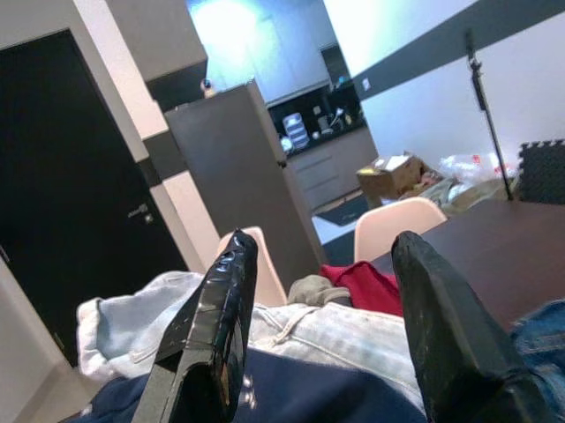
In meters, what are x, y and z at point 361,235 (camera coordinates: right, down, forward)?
(0.201, 0.068, 0.946)

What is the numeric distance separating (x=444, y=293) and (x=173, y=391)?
0.056 m

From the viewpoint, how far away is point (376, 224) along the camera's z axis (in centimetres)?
94.2

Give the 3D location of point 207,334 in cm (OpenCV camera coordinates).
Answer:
(-1.4, 2.3, 6.7)

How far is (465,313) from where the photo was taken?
0.229 feet

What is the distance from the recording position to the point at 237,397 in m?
0.081

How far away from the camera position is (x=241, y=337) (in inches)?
3.15

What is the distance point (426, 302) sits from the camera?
8.0 centimetres

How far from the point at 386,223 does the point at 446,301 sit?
0.895m

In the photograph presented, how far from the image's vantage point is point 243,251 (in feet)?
0.298

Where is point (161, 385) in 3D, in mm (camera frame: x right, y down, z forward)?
(-21, 30, 61)

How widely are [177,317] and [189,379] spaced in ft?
0.047

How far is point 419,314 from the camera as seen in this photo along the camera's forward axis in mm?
84

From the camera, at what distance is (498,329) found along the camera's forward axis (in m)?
0.067

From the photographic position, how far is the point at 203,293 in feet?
0.250
